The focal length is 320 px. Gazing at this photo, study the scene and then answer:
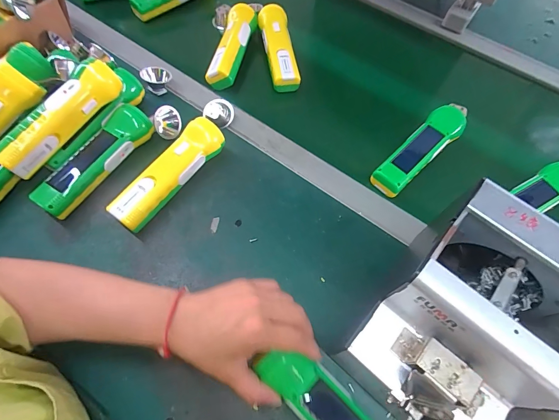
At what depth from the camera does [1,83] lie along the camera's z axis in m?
0.354

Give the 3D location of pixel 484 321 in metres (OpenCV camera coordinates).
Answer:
(0.140, 0.076, 0.217)

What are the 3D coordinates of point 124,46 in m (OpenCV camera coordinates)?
(-0.267, -0.281, 0.546)

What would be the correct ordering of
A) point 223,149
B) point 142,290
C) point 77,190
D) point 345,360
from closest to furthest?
point 142,290 → point 345,360 → point 77,190 → point 223,149

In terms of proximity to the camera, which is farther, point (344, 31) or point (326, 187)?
point (344, 31)

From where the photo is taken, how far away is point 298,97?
598 mm

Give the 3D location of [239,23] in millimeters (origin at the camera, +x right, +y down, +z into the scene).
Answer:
(-65, -303, 518)

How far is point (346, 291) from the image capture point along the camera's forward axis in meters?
0.362

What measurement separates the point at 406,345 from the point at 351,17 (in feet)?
2.220

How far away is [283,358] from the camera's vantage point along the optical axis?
28.2cm

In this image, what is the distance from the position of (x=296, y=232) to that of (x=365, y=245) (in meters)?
0.086

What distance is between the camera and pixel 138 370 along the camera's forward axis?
317 millimetres

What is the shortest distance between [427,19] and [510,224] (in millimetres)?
557

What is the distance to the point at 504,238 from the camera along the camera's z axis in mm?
253

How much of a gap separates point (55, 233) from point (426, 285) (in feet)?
1.331

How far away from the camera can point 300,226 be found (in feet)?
1.310

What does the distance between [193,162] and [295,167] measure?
135mm

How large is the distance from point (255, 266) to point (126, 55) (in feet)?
1.409

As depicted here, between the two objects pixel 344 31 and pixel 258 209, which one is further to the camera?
pixel 344 31

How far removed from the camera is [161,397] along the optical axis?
0.307 meters

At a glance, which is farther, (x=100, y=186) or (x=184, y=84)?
(x=184, y=84)

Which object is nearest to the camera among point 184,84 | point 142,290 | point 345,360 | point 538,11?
point 142,290

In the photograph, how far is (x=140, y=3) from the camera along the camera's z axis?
21.89 inches
